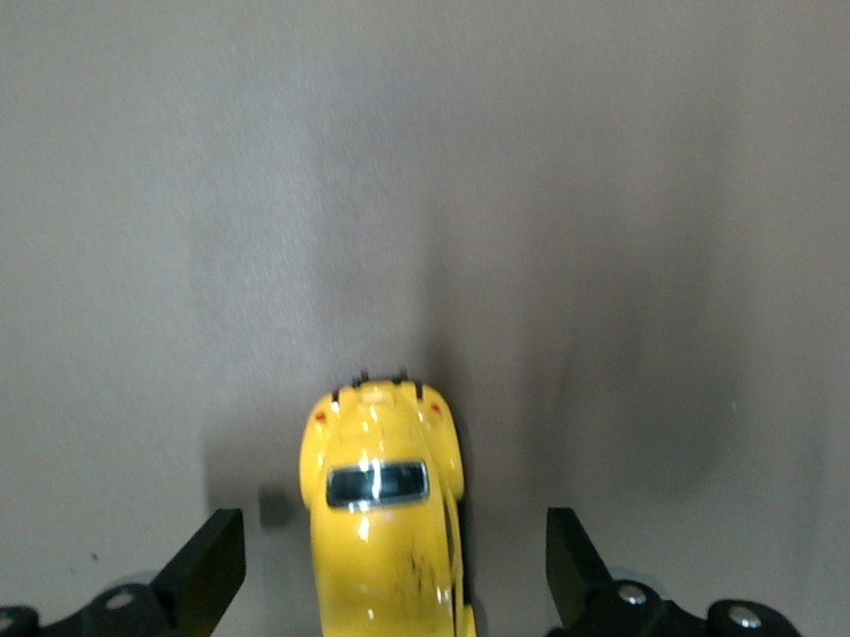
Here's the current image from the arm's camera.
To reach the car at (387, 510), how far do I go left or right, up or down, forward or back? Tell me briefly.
Looks like 0 millimetres to the left, 19 millimetres up and 34 millimetres back.
